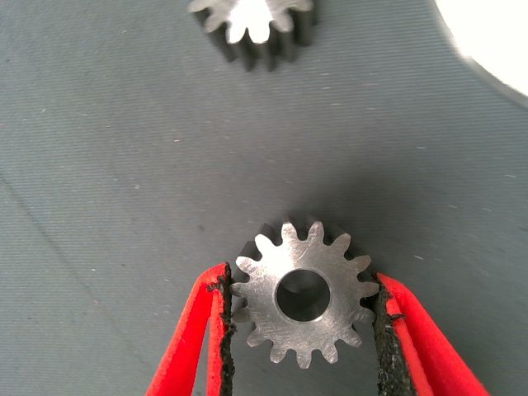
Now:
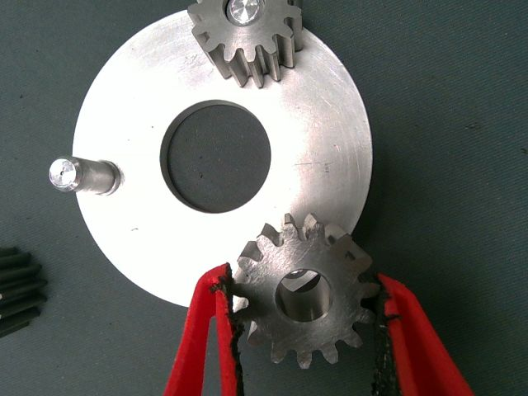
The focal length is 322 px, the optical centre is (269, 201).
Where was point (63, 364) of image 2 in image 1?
[304, 126]
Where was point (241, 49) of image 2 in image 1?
moved
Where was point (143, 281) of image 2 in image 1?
[467, 42]
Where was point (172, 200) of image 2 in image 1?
out of view
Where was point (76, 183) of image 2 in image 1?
out of view
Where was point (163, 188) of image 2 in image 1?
out of view
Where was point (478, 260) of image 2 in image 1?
out of view
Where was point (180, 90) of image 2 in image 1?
out of view
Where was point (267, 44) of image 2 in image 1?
moved
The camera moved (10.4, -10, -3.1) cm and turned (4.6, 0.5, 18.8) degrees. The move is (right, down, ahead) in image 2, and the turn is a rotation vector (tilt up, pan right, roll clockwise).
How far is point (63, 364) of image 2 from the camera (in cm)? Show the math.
Match in image 1: (304, 126)
Lens distortion: small
Corrected for the turn = (304, 126) rotated by (-4.6, -0.5, -18.8) degrees = (279, 146)
Shift in y = 146 − 364 = -218 px
Pixels from centre = 146 − 201 = -55 px
Depth = (focal length × move down − pixels from centre × move ahead) ÷ shift = (322 × (-10) − (-55) × (-3.1)) ÷ (-218) = (-3220 − 170.5) ÷ (-218) = -3390.5 ÷ (-218) = 15.6 cm
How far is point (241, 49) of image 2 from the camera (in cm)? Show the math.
Match in image 1: it moved, so can't triangulate
Depth ≈ 11.4 cm
